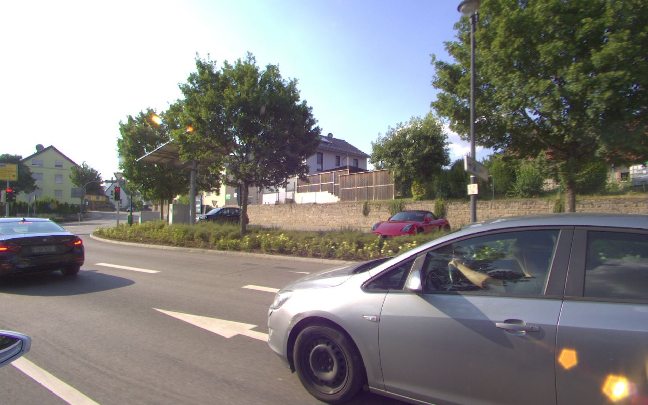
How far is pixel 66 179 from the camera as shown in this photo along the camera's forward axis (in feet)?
208

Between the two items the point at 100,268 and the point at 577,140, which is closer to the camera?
the point at 577,140

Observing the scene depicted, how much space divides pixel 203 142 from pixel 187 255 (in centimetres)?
531

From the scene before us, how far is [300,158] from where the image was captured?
47.0 feet

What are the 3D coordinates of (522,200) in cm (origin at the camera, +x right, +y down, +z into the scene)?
(1092, -43, 1825)

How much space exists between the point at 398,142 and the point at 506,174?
7025mm

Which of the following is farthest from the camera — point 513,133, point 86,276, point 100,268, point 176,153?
point 176,153

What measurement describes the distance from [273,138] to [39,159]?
69978 mm

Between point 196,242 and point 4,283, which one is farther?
point 196,242

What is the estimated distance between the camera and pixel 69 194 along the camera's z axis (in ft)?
209

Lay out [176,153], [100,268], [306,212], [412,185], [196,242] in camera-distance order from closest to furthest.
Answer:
1. [100,268]
2. [196,242]
3. [176,153]
4. [412,185]
5. [306,212]

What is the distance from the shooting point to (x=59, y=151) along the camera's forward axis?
62.8 m

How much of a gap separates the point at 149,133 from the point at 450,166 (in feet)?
69.4

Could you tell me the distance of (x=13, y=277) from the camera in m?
7.70

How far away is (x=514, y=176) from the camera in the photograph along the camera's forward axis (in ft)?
65.0

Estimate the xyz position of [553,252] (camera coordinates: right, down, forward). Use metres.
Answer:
(1.47, 0.27, 2.13)

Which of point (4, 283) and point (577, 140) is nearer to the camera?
point (4, 283)

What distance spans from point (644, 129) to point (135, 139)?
73.0ft

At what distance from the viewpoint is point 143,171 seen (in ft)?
63.5

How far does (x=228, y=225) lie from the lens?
16872 millimetres

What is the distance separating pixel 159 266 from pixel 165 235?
584 cm

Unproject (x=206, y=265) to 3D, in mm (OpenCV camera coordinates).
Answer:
(-3344, 1549, 9406)

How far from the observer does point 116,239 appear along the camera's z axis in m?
16.9
